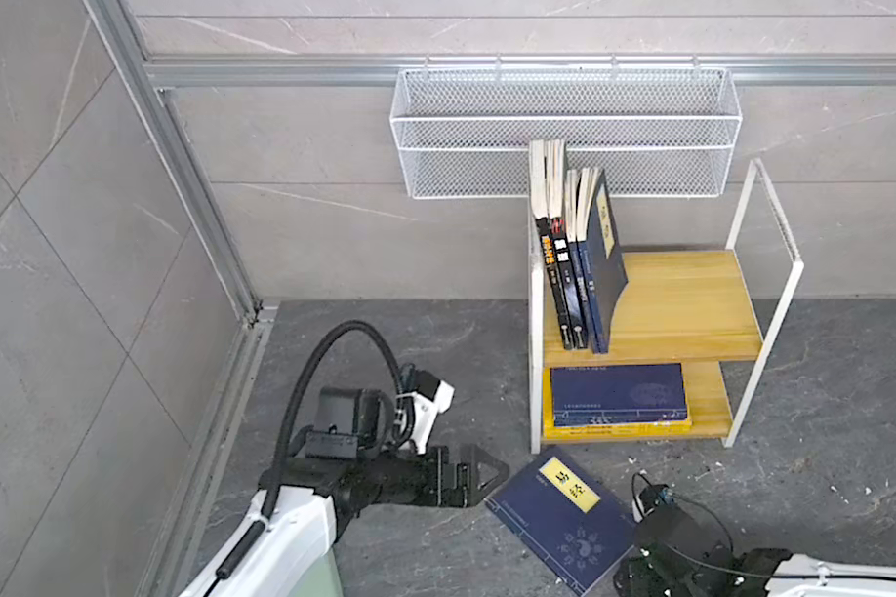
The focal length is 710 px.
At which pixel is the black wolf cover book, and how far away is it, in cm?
(565, 259), 77.7 cm
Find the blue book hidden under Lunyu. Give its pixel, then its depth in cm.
(626, 391), 99.0 cm
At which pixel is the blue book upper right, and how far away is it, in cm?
(580, 182), 81.6 cm
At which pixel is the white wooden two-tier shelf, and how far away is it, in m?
(624, 344), 0.899 m
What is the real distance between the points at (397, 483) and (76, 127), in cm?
57.5
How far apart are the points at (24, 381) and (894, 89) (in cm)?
112.5
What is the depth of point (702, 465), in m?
1.028
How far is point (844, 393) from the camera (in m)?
1.117
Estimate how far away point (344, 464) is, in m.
0.637
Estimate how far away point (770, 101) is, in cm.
99.6
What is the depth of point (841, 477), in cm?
101.8
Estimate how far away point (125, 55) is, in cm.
89.7
